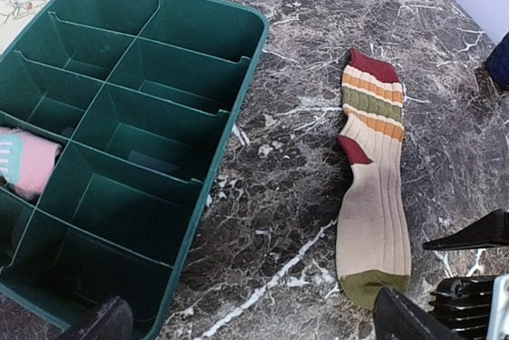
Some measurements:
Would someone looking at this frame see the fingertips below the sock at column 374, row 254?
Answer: yes
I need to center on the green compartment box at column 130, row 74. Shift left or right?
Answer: left
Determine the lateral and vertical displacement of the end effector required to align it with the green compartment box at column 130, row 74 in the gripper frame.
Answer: 11.9 cm left; 3.7 cm up
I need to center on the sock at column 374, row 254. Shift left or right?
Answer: right
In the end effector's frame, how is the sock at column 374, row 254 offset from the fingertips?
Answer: 11.9 cm right; 11.4 cm down; 14.3 cm forward
